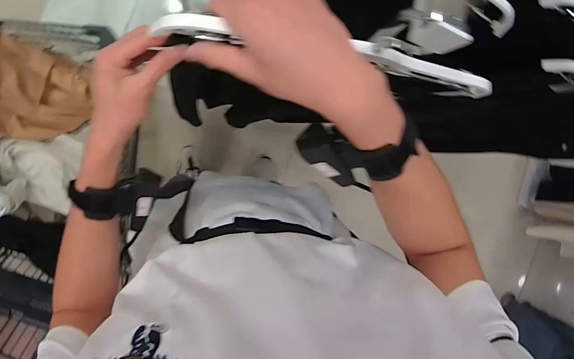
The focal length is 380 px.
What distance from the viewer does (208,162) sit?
1447 millimetres

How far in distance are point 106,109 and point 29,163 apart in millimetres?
429

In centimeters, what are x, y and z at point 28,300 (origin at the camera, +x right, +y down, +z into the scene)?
(-61.7, 32.6, 73.7)

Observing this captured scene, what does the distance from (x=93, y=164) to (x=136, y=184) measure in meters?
0.055

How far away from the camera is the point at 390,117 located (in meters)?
0.279

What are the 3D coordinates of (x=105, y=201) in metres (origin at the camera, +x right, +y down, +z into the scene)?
(-0.186, 0.026, 0.358)

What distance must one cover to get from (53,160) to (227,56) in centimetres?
55.1

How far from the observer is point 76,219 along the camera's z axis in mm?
354

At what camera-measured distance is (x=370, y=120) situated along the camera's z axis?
275mm

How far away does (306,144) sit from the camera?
31.1 centimetres

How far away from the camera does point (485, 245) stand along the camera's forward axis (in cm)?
252.9

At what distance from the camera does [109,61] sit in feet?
1.001

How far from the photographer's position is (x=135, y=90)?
319 millimetres

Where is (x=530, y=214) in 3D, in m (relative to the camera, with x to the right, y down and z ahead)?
(1.249, 0.218, 1.631)

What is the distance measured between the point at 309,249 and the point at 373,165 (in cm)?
12.8

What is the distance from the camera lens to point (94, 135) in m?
0.330

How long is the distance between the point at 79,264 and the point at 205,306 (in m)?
0.173
